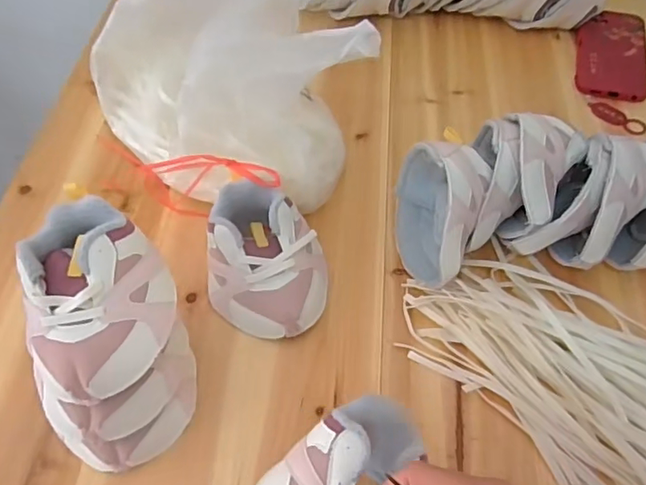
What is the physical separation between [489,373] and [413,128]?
11.66 inches

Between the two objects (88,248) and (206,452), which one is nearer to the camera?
(88,248)

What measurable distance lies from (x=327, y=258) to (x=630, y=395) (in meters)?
0.270

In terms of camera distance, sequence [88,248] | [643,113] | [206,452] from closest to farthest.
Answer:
[88,248] < [206,452] < [643,113]

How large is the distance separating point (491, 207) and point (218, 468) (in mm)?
297

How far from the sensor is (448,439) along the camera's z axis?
39.0 centimetres

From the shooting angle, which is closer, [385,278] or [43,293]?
[43,293]

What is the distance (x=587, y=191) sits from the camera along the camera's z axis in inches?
16.58

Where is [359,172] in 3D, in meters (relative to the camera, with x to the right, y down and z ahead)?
(0.039, -0.072, 0.553)

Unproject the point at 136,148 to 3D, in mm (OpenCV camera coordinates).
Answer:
(-190, -95, 556)

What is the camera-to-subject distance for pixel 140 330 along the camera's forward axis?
36.2 centimetres

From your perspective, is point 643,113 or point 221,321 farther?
point 643,113

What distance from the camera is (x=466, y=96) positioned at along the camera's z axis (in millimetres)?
618

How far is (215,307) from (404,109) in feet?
1.043

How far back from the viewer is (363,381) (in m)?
0.421

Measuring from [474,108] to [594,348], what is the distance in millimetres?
310

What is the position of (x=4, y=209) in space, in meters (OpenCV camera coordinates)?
(-0.315, -0.031, 0.543)

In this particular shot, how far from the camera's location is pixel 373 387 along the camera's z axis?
41.8 centimetres

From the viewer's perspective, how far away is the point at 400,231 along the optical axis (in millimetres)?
504

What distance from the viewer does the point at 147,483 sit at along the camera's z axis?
0.383m

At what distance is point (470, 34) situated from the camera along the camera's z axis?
0.693 metres

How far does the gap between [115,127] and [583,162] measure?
46.8cm

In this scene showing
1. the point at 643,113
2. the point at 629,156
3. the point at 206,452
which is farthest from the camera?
the point at 643,113
